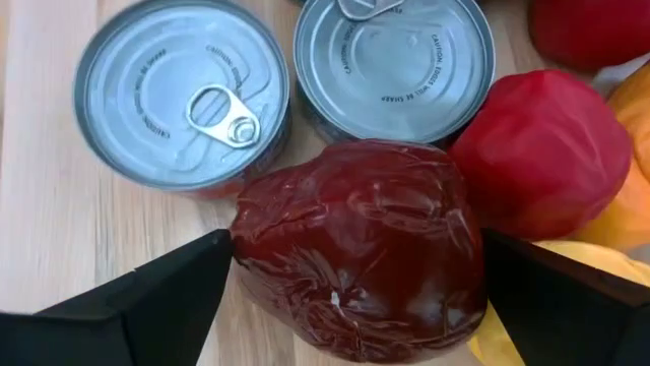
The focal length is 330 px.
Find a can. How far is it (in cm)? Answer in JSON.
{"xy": [181, 82], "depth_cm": 13.5}
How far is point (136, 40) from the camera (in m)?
0.14
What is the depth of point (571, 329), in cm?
7.0
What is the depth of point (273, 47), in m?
0.14
